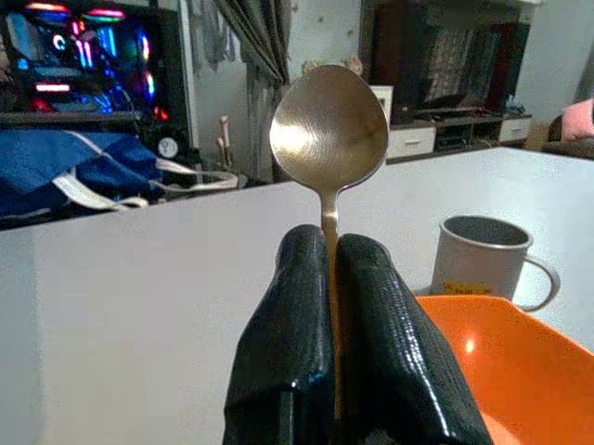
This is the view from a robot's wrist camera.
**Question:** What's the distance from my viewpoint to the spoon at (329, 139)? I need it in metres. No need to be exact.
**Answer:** 0.13

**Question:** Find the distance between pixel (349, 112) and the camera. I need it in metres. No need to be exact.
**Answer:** 0.14

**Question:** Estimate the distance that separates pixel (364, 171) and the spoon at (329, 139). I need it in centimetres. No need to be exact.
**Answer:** 2

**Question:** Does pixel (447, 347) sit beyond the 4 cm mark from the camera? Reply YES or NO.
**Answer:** YES

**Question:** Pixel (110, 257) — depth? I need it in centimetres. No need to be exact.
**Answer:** 45

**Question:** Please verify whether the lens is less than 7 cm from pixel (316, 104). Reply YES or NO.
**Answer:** NO

